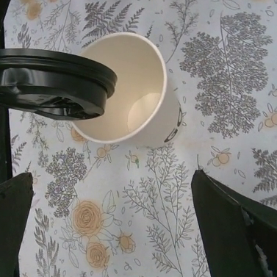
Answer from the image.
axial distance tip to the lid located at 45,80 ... 40 mm
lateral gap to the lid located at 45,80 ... 35 mm left
